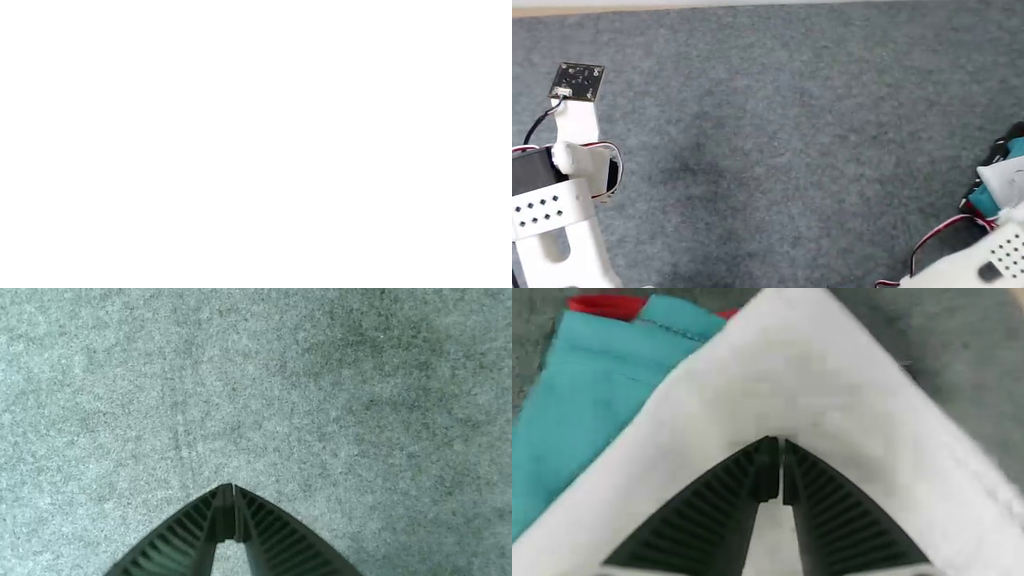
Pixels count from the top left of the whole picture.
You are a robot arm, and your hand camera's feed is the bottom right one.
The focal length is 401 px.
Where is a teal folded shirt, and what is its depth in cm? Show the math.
Pixel: (593, 375)
Endpoints: (545, 360), (619, 431)
Size in pixels = √((619 − 545)² + (431 − 360)²) = 103 px
Actual size ≈ 3.4 cm
Depth = focal length × actual size / size in pixels = 401 × 3.4 / 103 = 13.2 cm
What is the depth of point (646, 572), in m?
0.074
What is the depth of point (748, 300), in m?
0.217
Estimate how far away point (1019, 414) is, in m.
0.248
